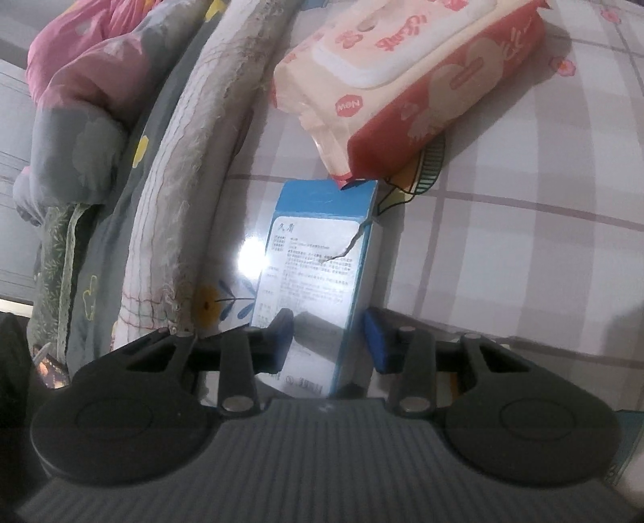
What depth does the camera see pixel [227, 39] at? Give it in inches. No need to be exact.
9 inches
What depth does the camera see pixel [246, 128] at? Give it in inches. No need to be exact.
10 inches
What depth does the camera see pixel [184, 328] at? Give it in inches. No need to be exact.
8 inches
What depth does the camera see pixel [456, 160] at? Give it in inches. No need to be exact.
6 inches
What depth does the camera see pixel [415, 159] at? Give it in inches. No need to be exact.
7 inches
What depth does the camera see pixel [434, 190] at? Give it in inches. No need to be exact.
6 inches
